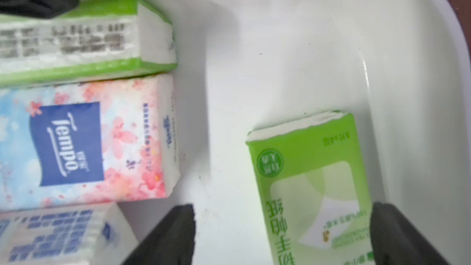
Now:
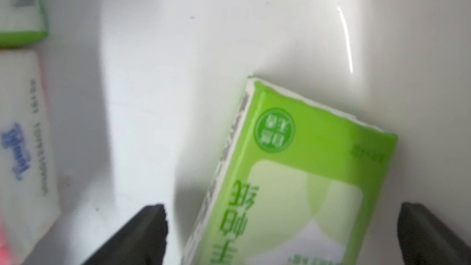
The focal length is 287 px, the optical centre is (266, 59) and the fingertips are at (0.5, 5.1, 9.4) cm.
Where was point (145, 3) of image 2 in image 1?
[232, 45]
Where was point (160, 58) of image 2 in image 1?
[240, 79]
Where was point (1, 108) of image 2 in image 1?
[163, 106]
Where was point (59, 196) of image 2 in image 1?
[179, 165]
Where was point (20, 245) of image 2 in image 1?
[168, 185]
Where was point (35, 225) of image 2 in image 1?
[172, 177]
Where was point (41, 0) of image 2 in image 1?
[176, 45]
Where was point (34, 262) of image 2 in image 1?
[170, 199]
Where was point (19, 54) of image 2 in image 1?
[168, 76]
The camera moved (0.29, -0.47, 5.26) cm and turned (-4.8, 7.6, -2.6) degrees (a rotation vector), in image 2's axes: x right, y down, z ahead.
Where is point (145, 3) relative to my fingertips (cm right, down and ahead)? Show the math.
Same point in image 1: (232, 45)
Lens distortion: small
With the camera's turn undone = (232, 45) rotated by (4.8, -7.6, 2.6) degrees = (193, 18)
Parallax in x = 193 - 145 = 48 px
Pixels from centre = 193 - 266 = -73 px
Depth = (focal length * move right - pixels from centre * move ahead) / parallax = (287 * 0.29 - (-73) * 5.26) / 48 = (83.23 - (-383.98)) / 48 = 467.21 / 48 = 9.7 cm
Right of the camera = (x - centre x) * depth / focal length = (145 - 266) * 9.7 / 287 = -4.1 cm
Down from the camera = (y - centre y) * depth / focal length = (3 - 59) * 9.7 / 287 = -1.9 cm
Offset = (right, down, depth) - fingertips = (-4.1, -1.9, 9.7) - (0.5, 5.1, 9.4) = (-4.6, -7.0, 0.3) cm
Between the fingers? no
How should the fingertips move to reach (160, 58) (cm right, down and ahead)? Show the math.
Same point in image 1: (240, 79)
Lens distortion: small
With the camera's turn undone = (240, 79) rotated by (4.8, -7.6, 2.6) degrees = (201, 53)
Parallax in x = 201 - 160 = 41 px
Pixels from centre = 201 - 266 = -65 px
Depth = (focal length * move right - pixels from centre * move ahead) / parallax = (287 * 0.29 - (-65) * 5.26) / 41 = (83.23 - (-341.9)) / 41 = 425.13 / 41 = 10.4 cm
Right of the camera = (x - centre x) * depth / focal length = (160 - 266) * 10.4 / 287 = -3.8 cm
Down from the camera = (y - centre y) * depth / focal length = (58 - 59) * 10.4 / 287 = 0.0 cm
Offset = (right, down, depth) - fingertips = (-3.8, 0.0, 10.4) - (0.5, 5.1, 9.4) = (-4.3, -5.1, 1.0) cm
Between the fingers? no
